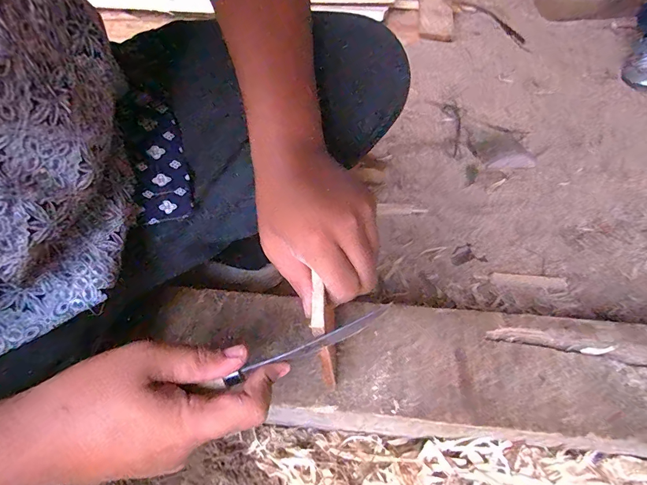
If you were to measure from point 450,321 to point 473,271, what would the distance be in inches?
10.52

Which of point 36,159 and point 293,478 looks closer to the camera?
point 36,159

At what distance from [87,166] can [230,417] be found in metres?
0.178

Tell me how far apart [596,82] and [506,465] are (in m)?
1.163

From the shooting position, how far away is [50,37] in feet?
0.644

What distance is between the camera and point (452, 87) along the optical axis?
1.139 m

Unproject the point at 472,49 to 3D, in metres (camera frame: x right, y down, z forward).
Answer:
(0.484, -0.626, 1.228)

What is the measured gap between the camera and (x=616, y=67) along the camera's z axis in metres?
1.159

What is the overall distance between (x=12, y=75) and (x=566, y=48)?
150.7cm

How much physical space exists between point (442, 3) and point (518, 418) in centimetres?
140.4

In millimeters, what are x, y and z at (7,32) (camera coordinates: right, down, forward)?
(-145, -96, 173)

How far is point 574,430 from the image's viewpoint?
0.345 meters

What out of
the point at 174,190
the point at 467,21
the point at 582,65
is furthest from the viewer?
the point at 467,21

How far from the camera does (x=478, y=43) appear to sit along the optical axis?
48.65 inches

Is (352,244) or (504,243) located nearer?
(352,244)

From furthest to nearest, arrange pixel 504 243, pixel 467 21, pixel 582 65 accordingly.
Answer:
pixel 467 21 > pixel 582 65 > pixel 504 243

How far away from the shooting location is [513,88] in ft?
3.515

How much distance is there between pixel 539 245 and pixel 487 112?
0.501 m

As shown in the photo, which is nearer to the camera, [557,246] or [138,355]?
[138,355]

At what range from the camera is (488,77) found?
1.138 meters

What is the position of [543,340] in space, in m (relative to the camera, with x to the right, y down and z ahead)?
(0.230, 0.103, 0.396)

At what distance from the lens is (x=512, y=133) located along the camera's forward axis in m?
0.937

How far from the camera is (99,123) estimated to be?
241 mm
